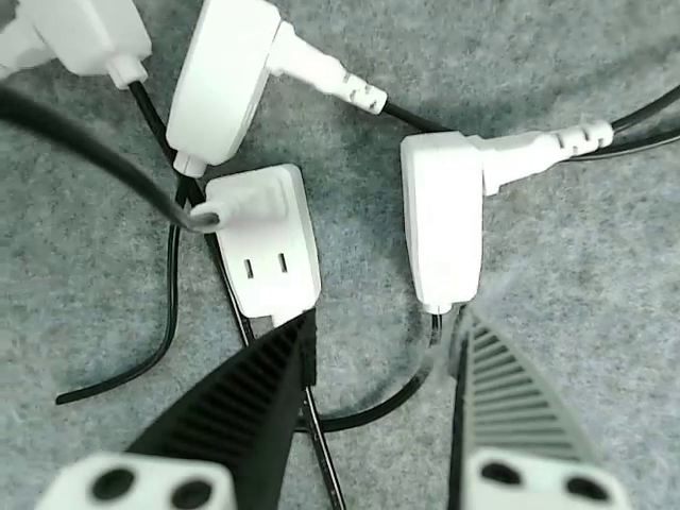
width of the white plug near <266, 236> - 0.031 m.
